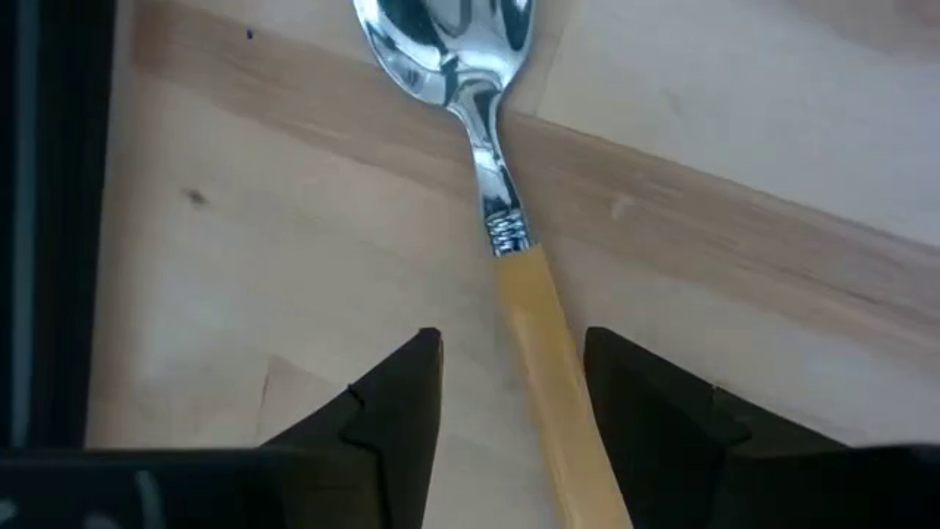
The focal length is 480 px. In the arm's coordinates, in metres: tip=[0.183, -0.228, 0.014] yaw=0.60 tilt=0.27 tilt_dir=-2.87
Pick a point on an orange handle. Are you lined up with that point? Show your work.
Orange handle: at (536, 301)
Where the gripper would land: (530, 321)
Offset right in the picture ≈ 0.001 m
Offset up in the picture ≈ 0.005 m
Picture right, in the arm's axes = (cos(yaw), sin(yaw)) = (cos(0.60), sin(0.60)) = (0.825, 0.565)
Picture up, in the arm's axes = (-sin(yaw), cos(yaw)) = (-0.565, 0.825)
Move = offset right × picture right + offset up × picture up = 0.001 × (0.825, 0.565) + 0.005 × (-0.565, 0.825) = (-0.002, 0.005) m
New position = tip + move = (0.183, -0.228) + (-0.002, 0.005) = (0.181, -0.223) m
Distance to move = √((-0.002)² + 0.005²) = 0.005 m
Lined up (within 0.02 m)? 0.005 < 0.02, so yes
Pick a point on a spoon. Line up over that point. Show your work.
Spoon: at (448, 44)
Where the gripper would land: (530, 321)
Offset right in the picture ≈ -0.023 m
Offset up in the picture ≈ 0.070 m
Picture right, in the arm's axes = (cos(yaw), sin(yaw)) = (cos(0.60), sin(0.60)) = (0.825, 0.565)
Picture up, in the arm's axes = (-sin(yaw), cos(yaw)) = (-0.565, 0.825)
Move = offset right × picture right + offset up × picture up = -0.023 × (0.825, 0.565) + 0.070 × (-0.565, 0.825) = (-0.059, 0.045) m
New position = tip + move = (0.183, -0.228) + (-0.059, 0.045) = (0.124, -0.183) m
Distance to move = √((-0.059)² + 0.045²) = 0.074 m
Lined up already (within 0.02 m)? 0.074 ≥ 0.02, so no
